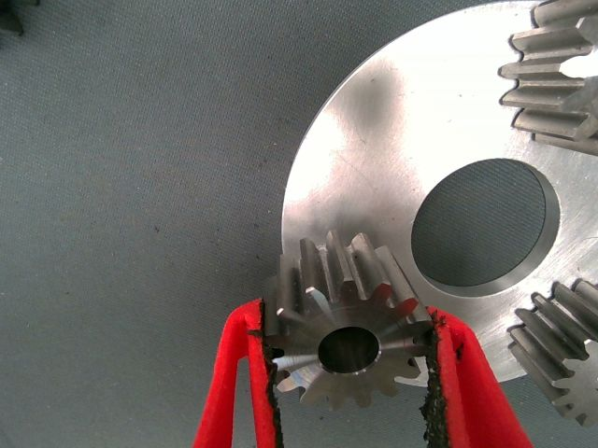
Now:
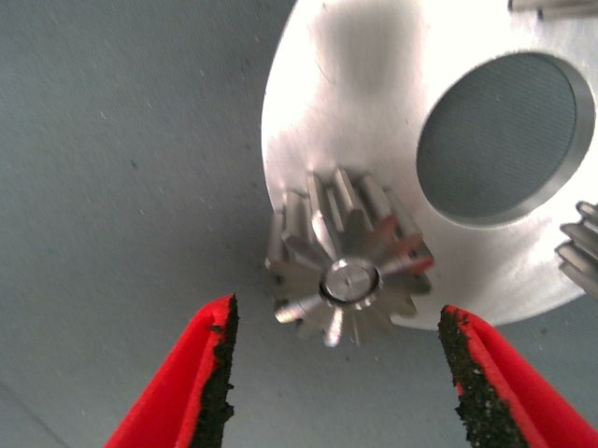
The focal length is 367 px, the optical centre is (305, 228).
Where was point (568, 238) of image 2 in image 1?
[521, 321]
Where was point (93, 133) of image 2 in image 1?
[132, 191]
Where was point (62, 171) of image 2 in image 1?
[98, 218]
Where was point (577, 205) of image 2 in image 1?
[532, 295]
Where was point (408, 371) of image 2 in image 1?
[377, 431]
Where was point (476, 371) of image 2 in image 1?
on the gripper
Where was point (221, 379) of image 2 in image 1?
on the gripper
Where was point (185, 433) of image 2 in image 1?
on the gripper
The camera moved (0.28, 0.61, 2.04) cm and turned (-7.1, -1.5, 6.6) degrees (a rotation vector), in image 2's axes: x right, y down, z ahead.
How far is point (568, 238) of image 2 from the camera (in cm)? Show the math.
In image 1: (521, 321)
Lens distortion: small
With the camera's turn undone = (521, 321) rotated by (7.1, 1.5, -6.6) degrees = (536, 249)
Disparity in x = 536 - 568 = -32 px
Pixels from centre = 536 - 305 = 231 px
Depth = (focal length * move right - pixels from centre * move ahead) / disparity = (367 * 0.28 - 231 * 2.04) / (-32) = (102.76 - 471.24) / (-32) = -368.48 / (-32) = 11.5 cm
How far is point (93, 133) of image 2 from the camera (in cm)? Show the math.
In image 1: (132, 191)
Lens distortion: small
With the camera's turn undone = (132, 191) rotated by (7.1, 1.5, -6.6) degrees = (135, 165)
Disparity in x = 135 - 93 = 42 px
Pixels from centre = 135 - 305 = -170 px
Depth = (focal length * move right - pixels from centre * move ahead) / disparity = (367 * 0.28 - (-170) * 2.04) / 42 = (102.76 - (-346.8)) / 42 = 449.56 / 42 = 10.7 cm
